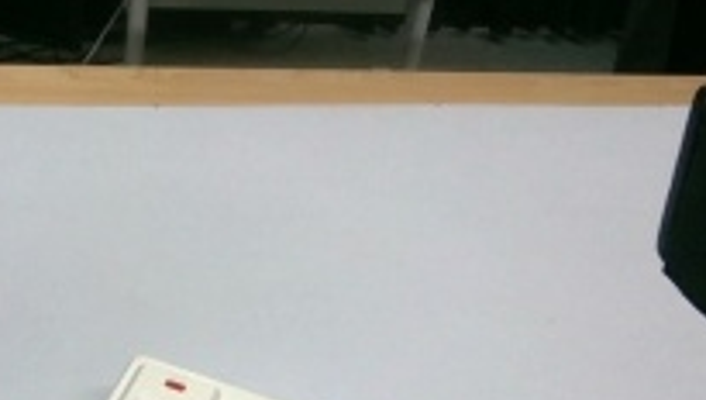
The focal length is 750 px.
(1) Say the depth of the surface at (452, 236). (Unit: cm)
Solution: 41.3 centimeters
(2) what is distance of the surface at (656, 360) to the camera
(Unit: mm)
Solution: 361 millimeters
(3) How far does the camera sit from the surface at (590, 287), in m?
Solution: 0.399 meters
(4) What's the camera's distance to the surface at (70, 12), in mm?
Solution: 1949 millimeters
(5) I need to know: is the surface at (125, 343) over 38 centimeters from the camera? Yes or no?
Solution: no
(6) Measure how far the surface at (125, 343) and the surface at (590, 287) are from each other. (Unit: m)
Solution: 0.233 meters
